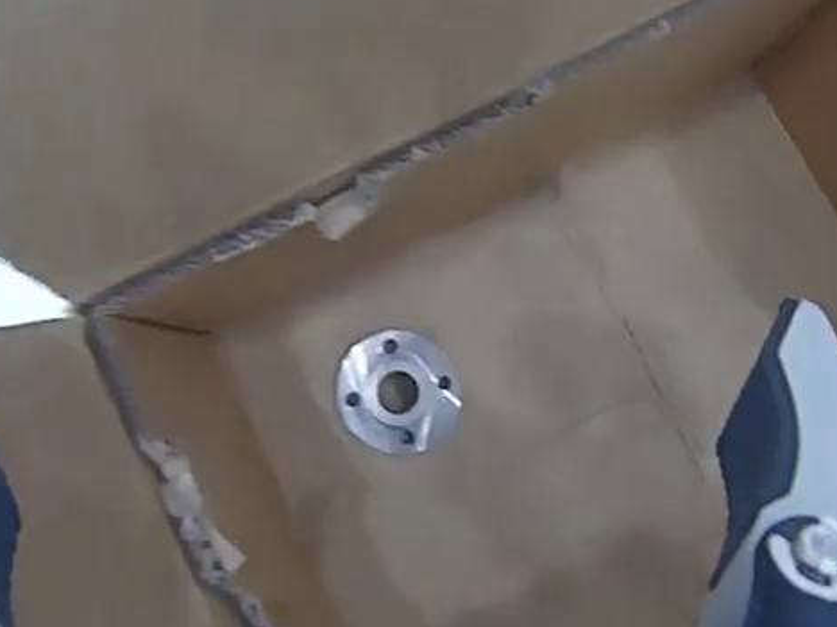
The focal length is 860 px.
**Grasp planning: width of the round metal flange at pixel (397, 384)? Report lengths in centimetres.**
5.7 centimetres

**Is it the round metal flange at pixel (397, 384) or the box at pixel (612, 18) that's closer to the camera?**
The box

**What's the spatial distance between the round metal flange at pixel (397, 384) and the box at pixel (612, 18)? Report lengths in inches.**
8.0 inches

